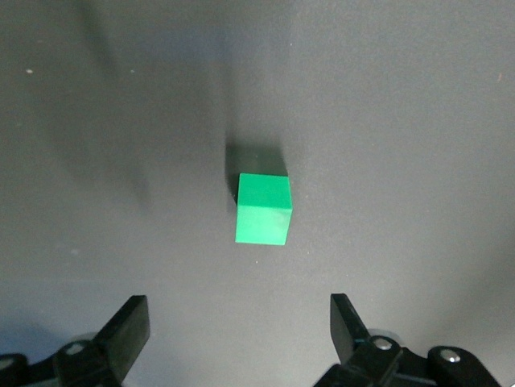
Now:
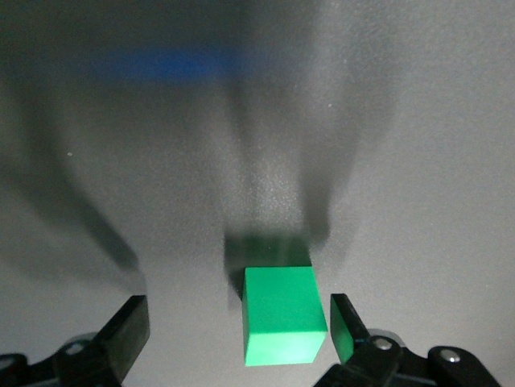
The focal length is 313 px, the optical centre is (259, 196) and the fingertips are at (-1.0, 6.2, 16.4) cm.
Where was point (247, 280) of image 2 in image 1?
[240, 179]
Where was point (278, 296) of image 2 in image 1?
[261, 189]
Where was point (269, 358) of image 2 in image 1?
[253, 232]
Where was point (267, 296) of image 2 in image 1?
[254, 189]
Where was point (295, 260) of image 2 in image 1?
[276, 169]
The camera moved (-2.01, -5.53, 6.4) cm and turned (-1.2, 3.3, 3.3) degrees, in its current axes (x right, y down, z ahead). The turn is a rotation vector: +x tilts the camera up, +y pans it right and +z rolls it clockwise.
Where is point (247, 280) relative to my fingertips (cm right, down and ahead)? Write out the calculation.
Same point in image 1: (240, 179)
Lens distortion: small
Corrected for the turn = (240, 179) rotated by (1.2, -3.3, -3.3) degrees = (221, 174)
Parallax in y = 174 - 280 = -106 px
Pixels from centre = 174 - 196 = -22 px
Depth = (focal length * move down - pixels from centre * move ahead) / parallax = (313 * (-5.53) - (-22) * 6.4) / (-106) = (-1730.89 - (-140.8)) / (-106) = -1590.09 / (-106) = 15.0 cm
Right of the camera = (x - centre x) * depth / focal length = (247 - 259) * 15.0 / 313 = -0.6 cm
Down from the camera = (y - centre y) * depth / focal length = (280 - 196) * 15.0 / 313 = 4.0 cm
From the fingertips = (right, down, depth) - fingertips = (-0.6, 4.0, 15.0) - (-1.0, 6.2, 16.4) = (0.4, -2.2, -1.4) cm
Between the fingers? no
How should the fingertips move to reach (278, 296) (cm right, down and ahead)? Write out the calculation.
Same point in image 1: (261, 189)
Lens distortion: small
Corrected for the turn = (261, 189) rotated by (1.2, -3.3, -3.3) degrees = (242, 183)
Parallax in y = 183 - 296 = -113 px
Pixels from centre = 183 - 196 = -13 px
Depth = (focal length * move down - pixels from centre * move ahead) / parallax = (313 * (-5.53) - (-13) * 6.4) / (-113) = (-1730.89 - (-83.2)) / (-113) = -1647.69 / (-113) = 14.6 cm
Right of the camera = (x - centre x) * depth / focal length = (278 - 259) * 14.6 / 313 = 0.9 cm
Down from the camera = (y - centre y) * depth / focal length = (296 - 196) * 14.6 / 313 = 4.7 cm
From the fingertips = (right, down, depth) - fingertips = (0.9, 4.7, 14.6) - (-1.0, 6.2, 16.4) = (1.9, -1.5, -1.8) cm
Between the fingers? maybe
